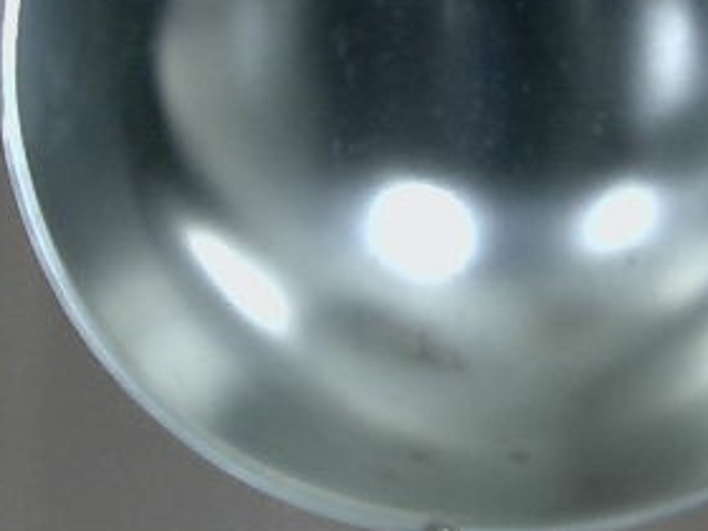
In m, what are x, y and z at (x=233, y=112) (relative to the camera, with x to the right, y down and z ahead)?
(-0.016, -0.021, 0.157)

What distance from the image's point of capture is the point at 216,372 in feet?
0.468

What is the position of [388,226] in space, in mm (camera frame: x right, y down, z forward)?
(5, -5, 157)

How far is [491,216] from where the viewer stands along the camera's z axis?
0.512 feet

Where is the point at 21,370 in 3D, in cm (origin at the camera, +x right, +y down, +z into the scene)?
(-9.1, 2.8, 32.4)

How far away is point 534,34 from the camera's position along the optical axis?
15.7cm

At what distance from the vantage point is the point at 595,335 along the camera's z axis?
15.0cm

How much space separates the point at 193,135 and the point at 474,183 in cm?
3.8

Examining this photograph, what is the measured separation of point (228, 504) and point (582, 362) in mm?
212

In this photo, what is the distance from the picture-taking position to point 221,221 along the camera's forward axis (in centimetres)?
15.5

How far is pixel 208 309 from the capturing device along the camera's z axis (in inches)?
5.85

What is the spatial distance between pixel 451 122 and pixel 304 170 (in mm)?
21

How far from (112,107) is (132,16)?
13 mm

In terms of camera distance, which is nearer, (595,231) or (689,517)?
(595,231)

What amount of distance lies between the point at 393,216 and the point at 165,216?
0.099 ft

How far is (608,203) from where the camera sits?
0.514 feet

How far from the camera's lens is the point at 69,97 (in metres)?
0.149

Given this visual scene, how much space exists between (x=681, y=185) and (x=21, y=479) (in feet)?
0.773

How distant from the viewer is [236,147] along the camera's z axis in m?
0.157
